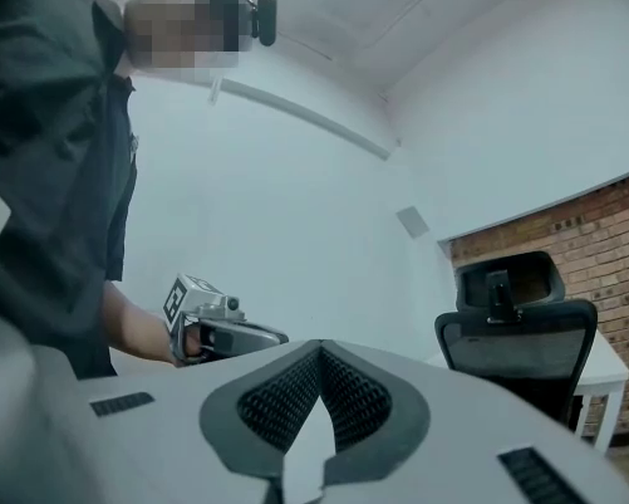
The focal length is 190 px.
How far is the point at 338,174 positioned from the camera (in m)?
1.12

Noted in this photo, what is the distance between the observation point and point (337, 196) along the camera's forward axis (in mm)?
1061

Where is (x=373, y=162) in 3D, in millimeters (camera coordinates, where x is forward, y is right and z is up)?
(1336, 445, 681)

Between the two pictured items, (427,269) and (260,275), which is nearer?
(260,275)

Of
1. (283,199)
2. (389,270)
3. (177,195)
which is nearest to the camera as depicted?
(177,195)

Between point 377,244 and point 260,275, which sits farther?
point 377,244

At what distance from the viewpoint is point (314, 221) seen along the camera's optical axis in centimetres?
94.5

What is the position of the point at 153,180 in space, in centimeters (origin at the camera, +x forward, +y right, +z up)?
(63.0, -66.1, 28.9)

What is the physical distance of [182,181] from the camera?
27.09 inches

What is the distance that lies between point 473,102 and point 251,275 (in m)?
1.79

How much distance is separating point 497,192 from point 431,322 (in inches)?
35.35

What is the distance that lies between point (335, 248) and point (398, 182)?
84.7 cm

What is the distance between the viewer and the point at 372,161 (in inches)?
52.43

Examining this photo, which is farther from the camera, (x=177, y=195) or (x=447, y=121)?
(x=447, y=121)

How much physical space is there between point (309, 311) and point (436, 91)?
1920 mm

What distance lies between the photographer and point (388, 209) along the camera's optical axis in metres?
1.27

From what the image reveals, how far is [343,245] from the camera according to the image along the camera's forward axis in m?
0.99

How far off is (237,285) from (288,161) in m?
0.68

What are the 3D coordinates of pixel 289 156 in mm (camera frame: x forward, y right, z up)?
(978, -140, 521)

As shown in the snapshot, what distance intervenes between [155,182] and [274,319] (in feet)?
2.44

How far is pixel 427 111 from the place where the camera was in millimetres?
1206

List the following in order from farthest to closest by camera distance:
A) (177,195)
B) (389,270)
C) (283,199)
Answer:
(389,270)
(283,199)
(177,195)

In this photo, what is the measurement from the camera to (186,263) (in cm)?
63.7
